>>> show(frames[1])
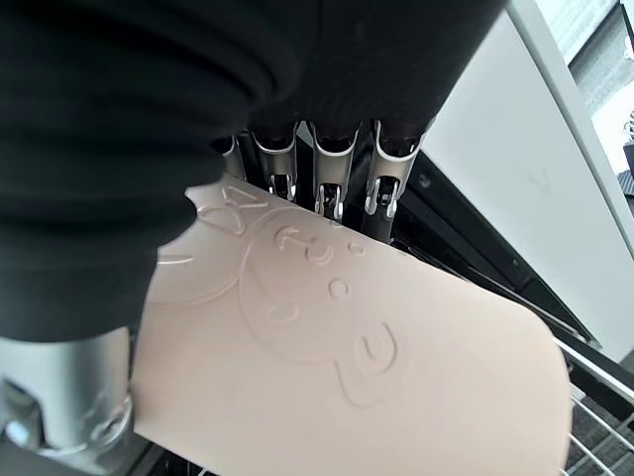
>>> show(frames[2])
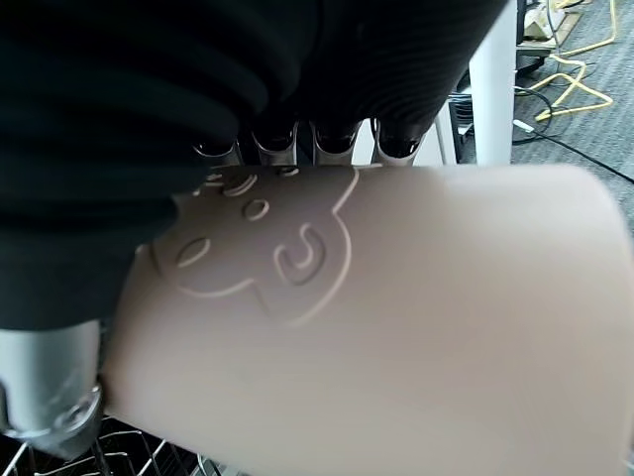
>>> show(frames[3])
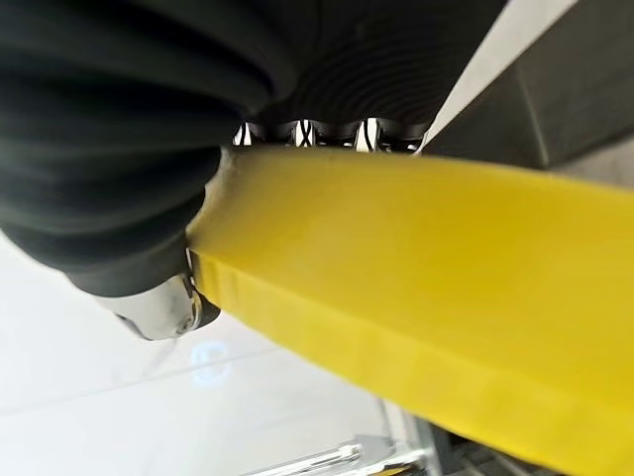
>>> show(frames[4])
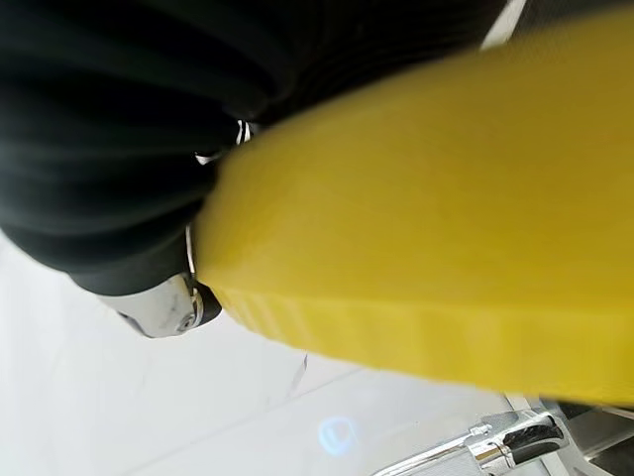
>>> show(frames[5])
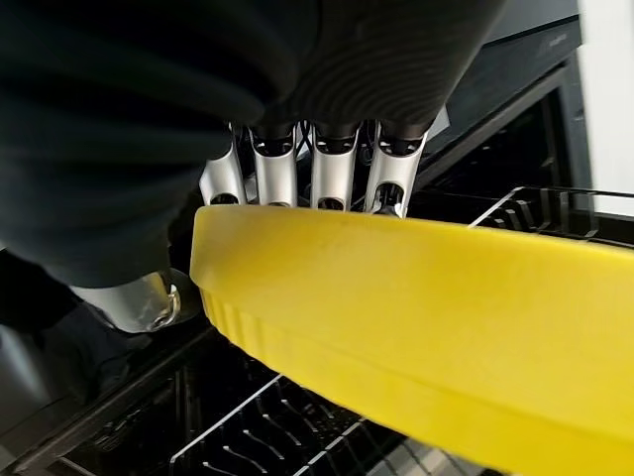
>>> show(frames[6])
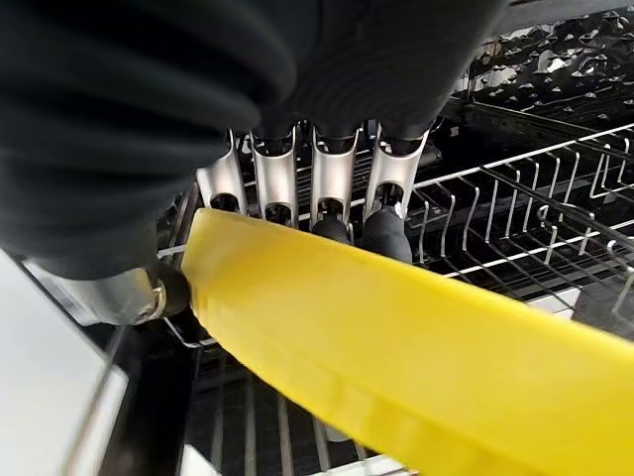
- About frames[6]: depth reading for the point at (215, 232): 10 cm
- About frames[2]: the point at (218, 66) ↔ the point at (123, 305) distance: 6 cm
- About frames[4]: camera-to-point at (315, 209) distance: 6 cm
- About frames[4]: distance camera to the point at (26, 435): 66 cm
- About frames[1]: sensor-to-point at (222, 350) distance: 8 cm
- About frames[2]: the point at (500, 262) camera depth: 7 cm
